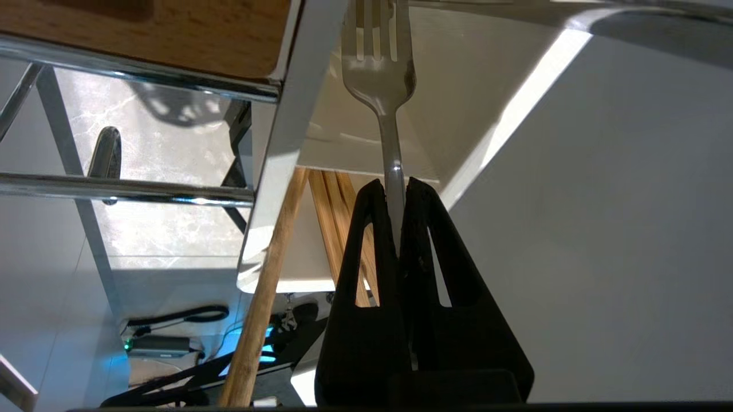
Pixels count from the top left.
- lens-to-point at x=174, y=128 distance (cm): 79.9
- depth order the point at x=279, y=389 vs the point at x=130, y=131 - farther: point at x=130, y=131
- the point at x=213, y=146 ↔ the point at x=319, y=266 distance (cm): 76.4
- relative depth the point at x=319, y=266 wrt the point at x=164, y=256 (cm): -94.7
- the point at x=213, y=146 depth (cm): 85.6
